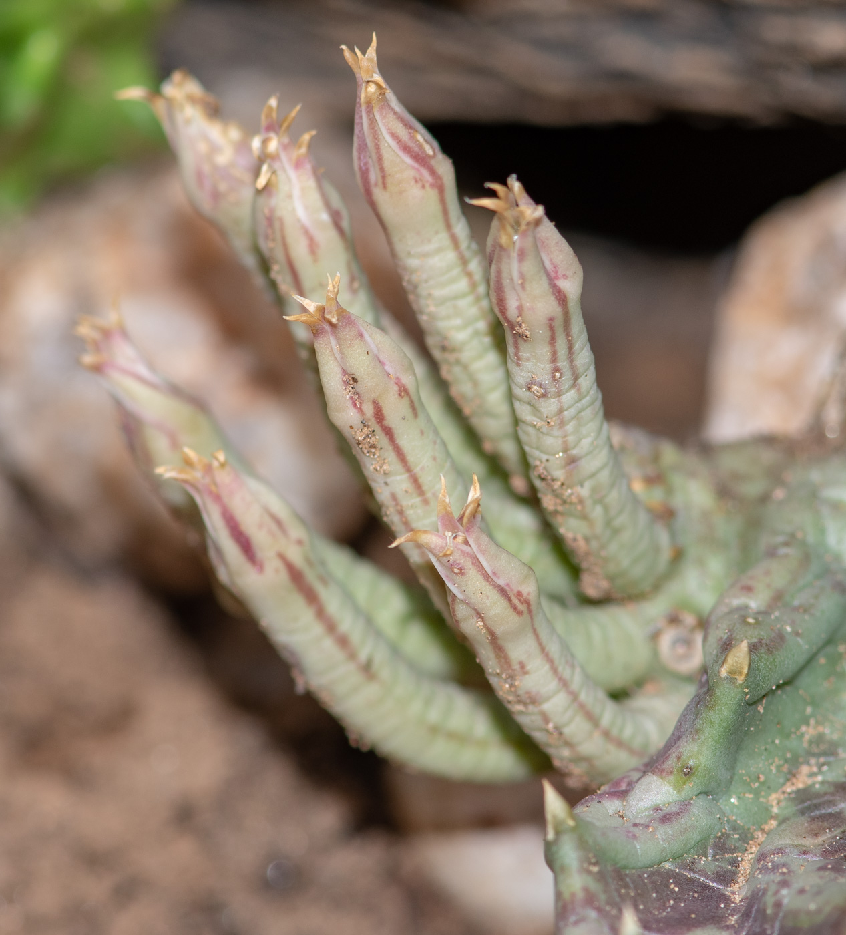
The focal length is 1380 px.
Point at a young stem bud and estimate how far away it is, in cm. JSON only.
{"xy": [436, 257], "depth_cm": 7.1}
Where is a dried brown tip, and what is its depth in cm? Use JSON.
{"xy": [366, 72], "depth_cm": 6.6}
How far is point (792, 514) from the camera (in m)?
0.079
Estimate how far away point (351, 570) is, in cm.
8.0
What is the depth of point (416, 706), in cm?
7.7
